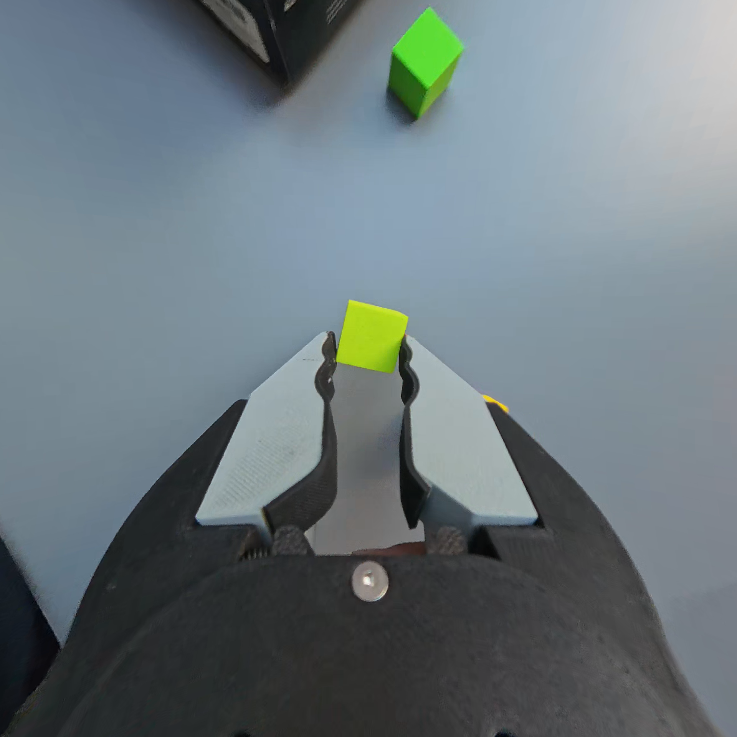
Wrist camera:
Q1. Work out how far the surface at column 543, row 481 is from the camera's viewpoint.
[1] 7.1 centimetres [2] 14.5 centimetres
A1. 1

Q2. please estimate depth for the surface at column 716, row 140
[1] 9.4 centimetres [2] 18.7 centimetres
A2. 2

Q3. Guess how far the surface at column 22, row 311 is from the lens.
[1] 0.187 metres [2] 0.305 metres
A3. 1

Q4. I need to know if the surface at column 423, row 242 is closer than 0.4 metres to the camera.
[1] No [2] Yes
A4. 2

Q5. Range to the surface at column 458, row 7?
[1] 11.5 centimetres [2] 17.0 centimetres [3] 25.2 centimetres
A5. 2

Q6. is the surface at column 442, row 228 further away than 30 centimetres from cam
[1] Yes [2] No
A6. 2

